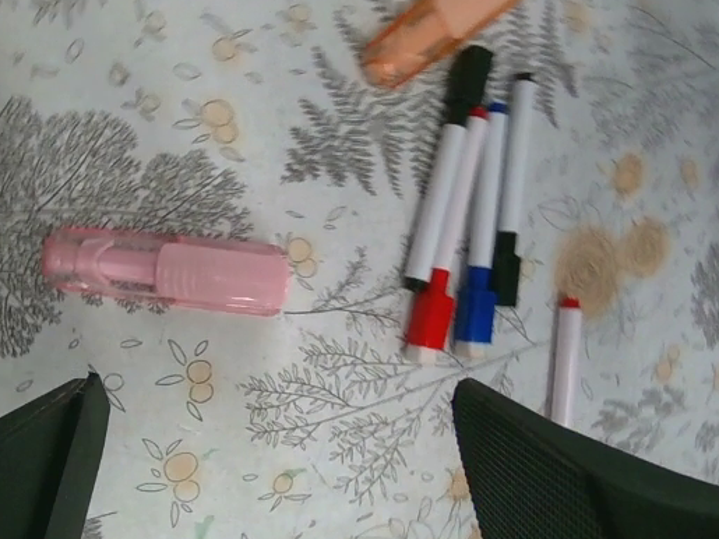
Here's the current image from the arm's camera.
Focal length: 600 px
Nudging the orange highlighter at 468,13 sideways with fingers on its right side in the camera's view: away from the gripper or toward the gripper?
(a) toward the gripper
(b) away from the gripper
(a)
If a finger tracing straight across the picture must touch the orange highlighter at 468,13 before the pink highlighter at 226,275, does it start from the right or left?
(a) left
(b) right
(b)
